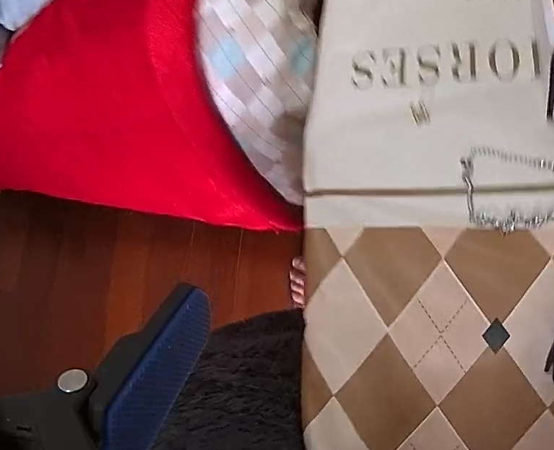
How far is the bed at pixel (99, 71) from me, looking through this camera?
Approximately 0.399 metres.
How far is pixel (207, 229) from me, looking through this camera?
Approximately 0.907 metres.
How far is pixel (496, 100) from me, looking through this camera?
Approximately 0.239 metres.
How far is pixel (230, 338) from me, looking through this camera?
Approximately 0.336 metres.
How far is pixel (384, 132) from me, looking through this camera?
Approximately 0.272 metres.
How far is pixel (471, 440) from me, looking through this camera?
Approximately 0.207 metres.
